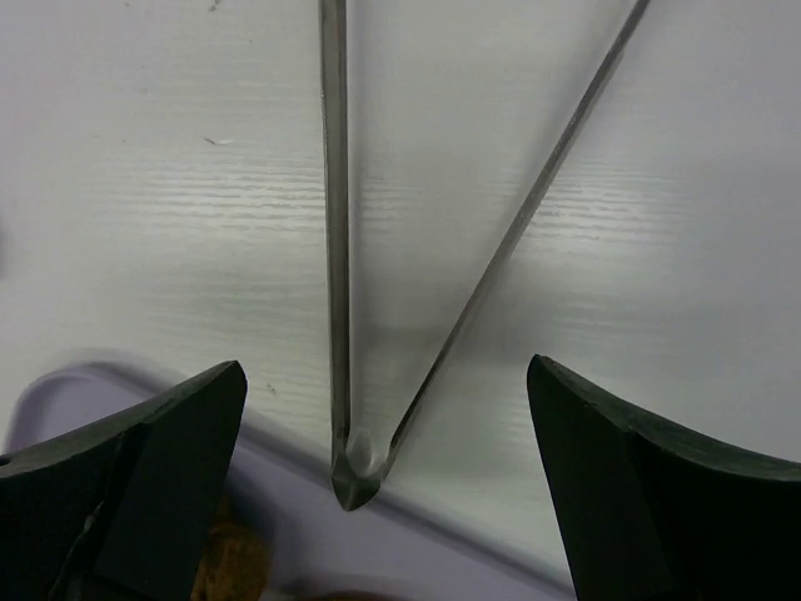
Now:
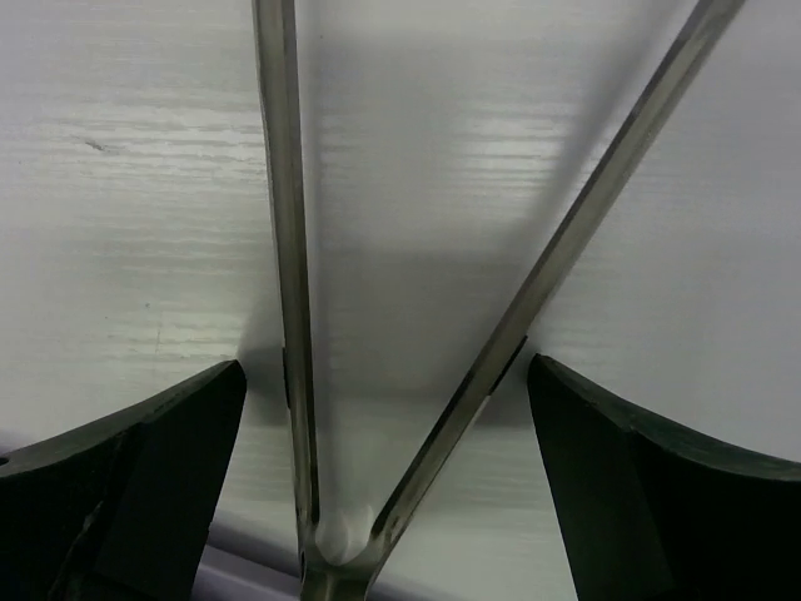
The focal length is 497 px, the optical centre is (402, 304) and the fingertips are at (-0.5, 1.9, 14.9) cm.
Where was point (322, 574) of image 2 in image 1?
[347, 485]
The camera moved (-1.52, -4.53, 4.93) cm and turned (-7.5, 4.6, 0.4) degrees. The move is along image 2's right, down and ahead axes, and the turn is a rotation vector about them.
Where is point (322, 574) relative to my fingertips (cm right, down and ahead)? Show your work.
Match in image 1: (347, 485)
Lens distortion: small
Without the rotation = (347, 485) rotated by (7.5, -4.6, -0.4) degrees = (310, 416)
Disparity in y = 416 - 574 = -158 px
Pixels from centre = 416 - 304 = 112 px
Depth = (focal length * move down - pixels from centre * move ahead) / disparity = (497 * (-4.53) - 112 * 4.93) / (-158) = (-2251.41 - 552.16) / (-158) = -2803.57 / (-158) = 17.7 cm
Right of the camera = (x - centre x) * depth / focal length = (322 - 402) * 17.7 / 497 = -2.8 cm
Down from the camera = (y - centre y) * depth / focal length = (574 - 304) * 17.7 / 497 = 9.6 cm
Offset = (right, down, depth) - fingertips = (-2.8, 9.6, 17.7) - (-0.5, 1.9, 14.9) = (-2.3, 7.7, 2.8) cm
If I closed now, would that point be between the fingertips? no
